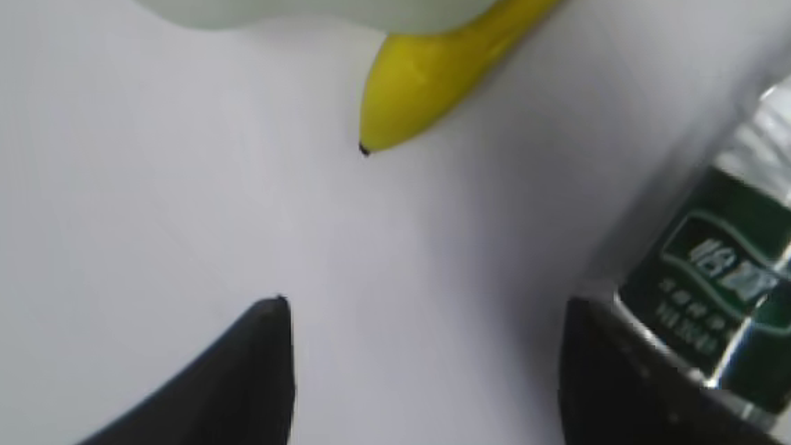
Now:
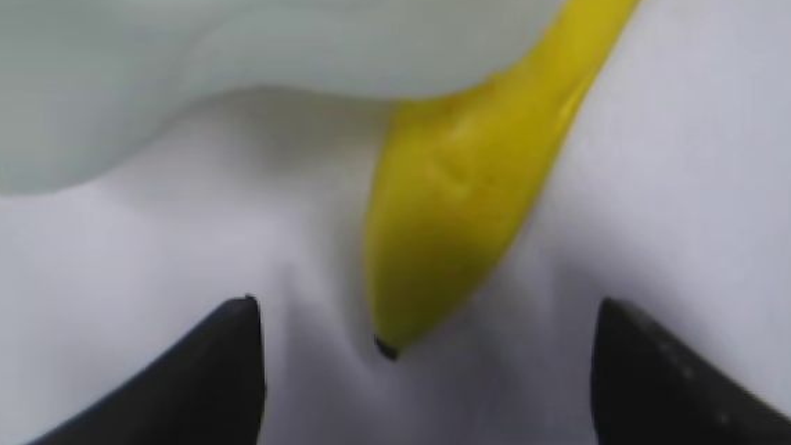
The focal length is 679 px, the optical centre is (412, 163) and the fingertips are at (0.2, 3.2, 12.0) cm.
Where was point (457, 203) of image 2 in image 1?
[419, 85]
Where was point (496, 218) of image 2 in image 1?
[440, 99]
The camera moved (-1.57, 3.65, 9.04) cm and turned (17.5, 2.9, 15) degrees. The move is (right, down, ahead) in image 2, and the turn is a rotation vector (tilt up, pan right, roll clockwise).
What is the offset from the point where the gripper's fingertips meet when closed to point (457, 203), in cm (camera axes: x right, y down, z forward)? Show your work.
Same point in image 1: (419, 85)
Lens distortion: small
Corrected for the turn = (419, 85) rotated by (-17.5, -2.9, -15) degrees = (391, 297)
Disparity in y = 297 - 203 = 94 px
Pixels from centre = 297 - 163 = 134 px
Depth = (focal length · move down - pixels from centre · move ahead) / disparity = (679 · 3.65 - 134 · 9.04) / 94 = (2478.35 - 1211.36) / 94 = 1266.99 / 94 = 13.5 cm
Right of the camera = (x - centre x) · depth / focal length = (457 - 412) · 13.5 / 679 = 0.9 cm
Down from the camera = (y - centre y) · depth / focal length = (203 - 163) · 13.5 / 679 = 0.8 cm
From the fingertips = (right, down, depth) - fingertips = (0.9, 0.8, 13.5) - (0.2, 3.2, 12.0) = (0.7, -2.4, 1.5) cm
Between the fingers? no
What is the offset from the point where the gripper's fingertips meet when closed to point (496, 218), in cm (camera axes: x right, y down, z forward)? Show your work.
Same point in image 1: (440, 99)
Lens distortion: small
Corrected for the turn = (440, 99) rotated by (-17.5, -2.9, -15) degrees = (416, 306)
Disparity in y = 306 - 218 = 88 px
Pixels from centre = 306 - 163 = 143 px
Depth = (focal length · move down - pixels from centre · move ahead) / disparity = (679 · 3.65 - 143 · 9.04) / 88 = (2478.35 - 1292.72) / 88 = 1185.63 / 88 = 13.5 cm
Right of the camera = (x - centre x) · depth / focal length = (496 - 412) · 13.5 / 679 = 1.7 cm
Down from the camera = (y - centre y) · depth / focal length = (218 - 163) · 13.5 / 679 = 1.1 cm
From the fingertips = (right, down, depth) - fingertips = (1.7, 1.1, 13.5) - (0.2, 3.2, 12.0) = (1.5, -2.1, 1.5) cm
Between the fingers? no
